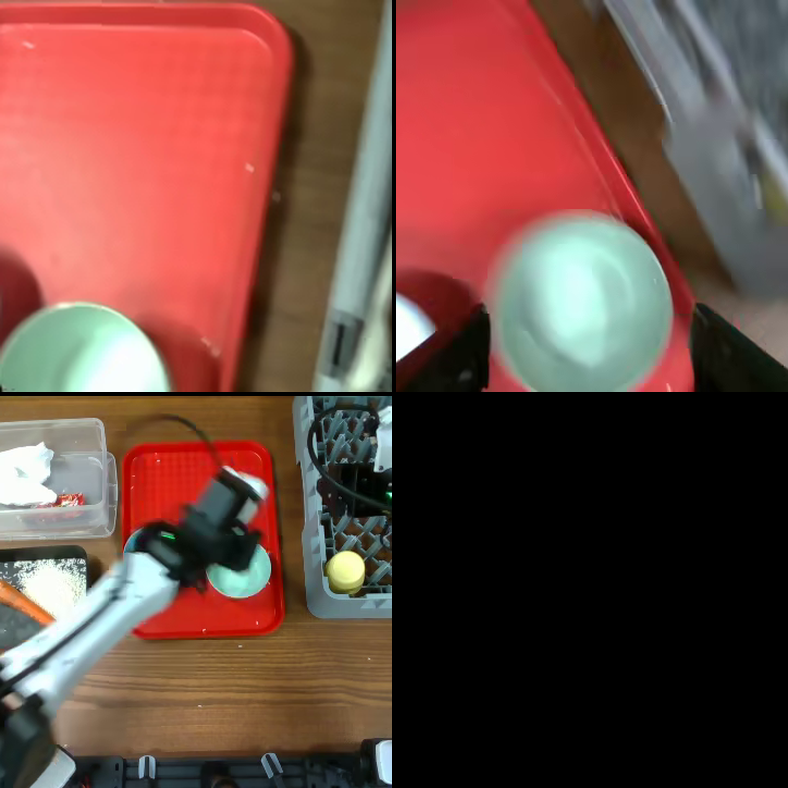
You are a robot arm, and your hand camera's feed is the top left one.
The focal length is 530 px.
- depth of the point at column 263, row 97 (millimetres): 377
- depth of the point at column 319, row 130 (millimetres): 361
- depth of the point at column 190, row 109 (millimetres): 393
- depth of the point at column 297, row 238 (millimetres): 346
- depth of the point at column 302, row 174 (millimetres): 357
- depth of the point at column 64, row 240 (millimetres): 396
